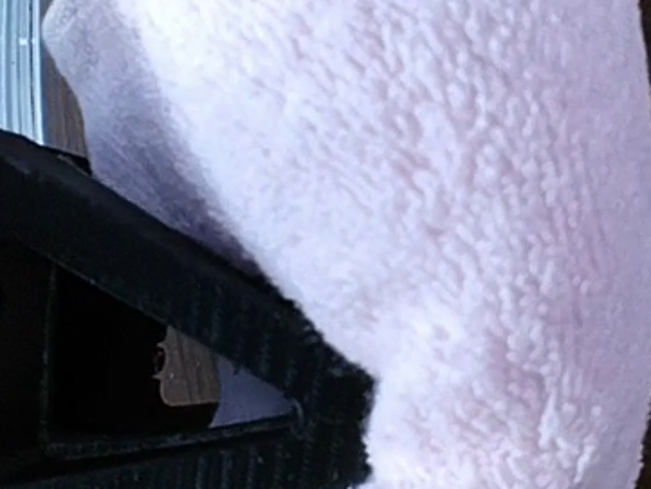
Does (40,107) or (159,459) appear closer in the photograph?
(159,459)

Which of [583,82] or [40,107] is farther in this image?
[40,107]

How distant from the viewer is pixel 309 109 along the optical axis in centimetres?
6.5

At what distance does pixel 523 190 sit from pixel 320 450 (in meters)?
0.043

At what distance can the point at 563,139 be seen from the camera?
61 mm

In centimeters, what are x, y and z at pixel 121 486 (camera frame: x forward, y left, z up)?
(7.8, 2.9, -3.3)

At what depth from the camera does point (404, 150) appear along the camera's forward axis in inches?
2.45

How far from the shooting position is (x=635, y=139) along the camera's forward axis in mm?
64

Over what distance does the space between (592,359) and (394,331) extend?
0.023m

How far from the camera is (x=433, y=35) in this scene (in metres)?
0.061

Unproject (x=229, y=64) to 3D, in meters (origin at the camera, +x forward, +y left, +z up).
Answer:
(0.068, 0.011, 0.021)

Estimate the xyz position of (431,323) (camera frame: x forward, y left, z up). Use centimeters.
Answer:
(6.5, -1.1, -0.9)

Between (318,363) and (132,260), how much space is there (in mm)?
28

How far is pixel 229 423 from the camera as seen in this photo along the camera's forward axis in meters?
0.085

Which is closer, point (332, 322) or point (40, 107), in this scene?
point (332, 322)

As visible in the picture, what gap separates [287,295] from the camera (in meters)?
0.079

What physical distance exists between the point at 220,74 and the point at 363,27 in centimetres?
1.8

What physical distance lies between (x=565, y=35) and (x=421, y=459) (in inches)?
1.99

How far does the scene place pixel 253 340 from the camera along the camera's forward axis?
0.079m

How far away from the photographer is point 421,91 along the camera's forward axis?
0.061 meters
